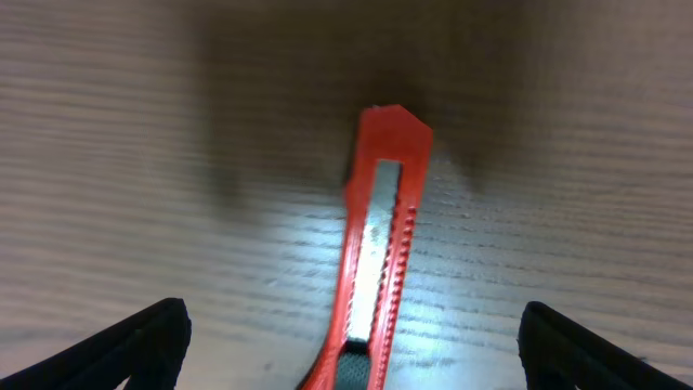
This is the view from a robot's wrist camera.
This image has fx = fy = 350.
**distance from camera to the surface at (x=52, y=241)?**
~145 millimetres

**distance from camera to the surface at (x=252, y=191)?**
~134 millimetres

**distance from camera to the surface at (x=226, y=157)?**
~131 millimetres

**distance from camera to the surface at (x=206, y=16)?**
~118 millimetres

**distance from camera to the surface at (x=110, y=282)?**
~149 millimetres

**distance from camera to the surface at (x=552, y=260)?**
~135 millimetres

